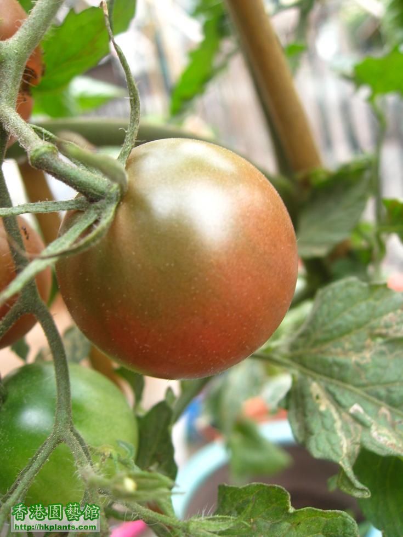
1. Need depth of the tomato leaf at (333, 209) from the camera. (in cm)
20.7
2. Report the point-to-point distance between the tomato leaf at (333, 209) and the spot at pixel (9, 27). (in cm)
9.9
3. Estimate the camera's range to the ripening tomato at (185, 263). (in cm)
12.2
